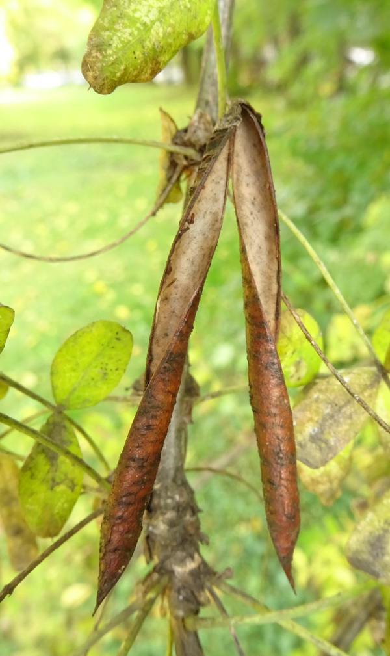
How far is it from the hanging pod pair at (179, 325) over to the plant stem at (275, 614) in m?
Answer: About 0.032 m
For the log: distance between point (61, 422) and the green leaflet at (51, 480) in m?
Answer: About 0.006 m
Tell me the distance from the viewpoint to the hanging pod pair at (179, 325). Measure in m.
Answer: About 0.046 m
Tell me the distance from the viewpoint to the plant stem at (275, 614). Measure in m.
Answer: About 0.060 m
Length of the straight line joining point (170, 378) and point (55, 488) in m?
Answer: About 0.023 m
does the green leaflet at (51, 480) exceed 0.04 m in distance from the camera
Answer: Yes
